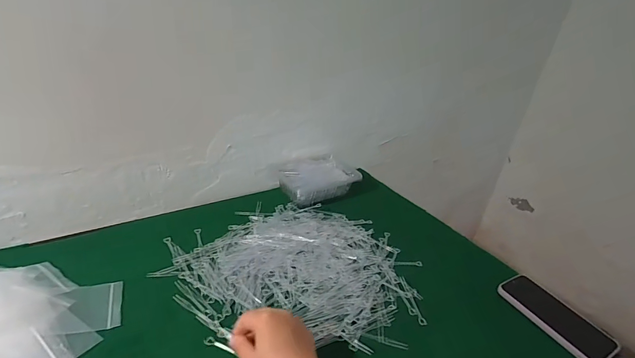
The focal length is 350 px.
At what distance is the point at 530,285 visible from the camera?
57.8 cm

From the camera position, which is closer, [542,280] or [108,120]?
[108,120]

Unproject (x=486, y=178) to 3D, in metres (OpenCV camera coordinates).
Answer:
(0.688, -0.001, 1.421)

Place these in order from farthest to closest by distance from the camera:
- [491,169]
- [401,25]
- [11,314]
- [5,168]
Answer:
[491,169]
[401,25]
[5,168]
[11,314]

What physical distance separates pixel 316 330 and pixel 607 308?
4.181ft

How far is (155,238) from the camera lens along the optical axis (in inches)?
23.84

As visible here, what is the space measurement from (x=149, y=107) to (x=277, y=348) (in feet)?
1.509

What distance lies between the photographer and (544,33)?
117.8cm

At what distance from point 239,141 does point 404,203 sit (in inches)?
15.65

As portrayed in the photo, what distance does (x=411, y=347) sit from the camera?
1.553ft

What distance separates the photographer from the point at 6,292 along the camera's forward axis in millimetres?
453

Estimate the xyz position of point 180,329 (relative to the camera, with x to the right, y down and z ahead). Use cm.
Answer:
(-18.0, 19.8, 45.8)

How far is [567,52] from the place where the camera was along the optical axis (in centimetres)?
109.3

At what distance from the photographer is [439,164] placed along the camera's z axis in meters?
1.208

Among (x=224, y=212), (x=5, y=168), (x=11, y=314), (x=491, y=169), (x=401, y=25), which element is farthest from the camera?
(x=491, y=169)

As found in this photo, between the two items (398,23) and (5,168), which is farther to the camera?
(398,23)

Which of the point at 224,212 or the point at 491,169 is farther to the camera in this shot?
the point at 491,169

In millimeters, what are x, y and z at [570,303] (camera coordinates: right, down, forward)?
(976, 482, 1348)

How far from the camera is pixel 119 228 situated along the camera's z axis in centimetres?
63.3

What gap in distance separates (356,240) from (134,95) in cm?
46.4

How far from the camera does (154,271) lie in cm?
53.8

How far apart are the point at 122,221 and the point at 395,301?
19.81 inches

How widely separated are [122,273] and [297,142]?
1.410 feet
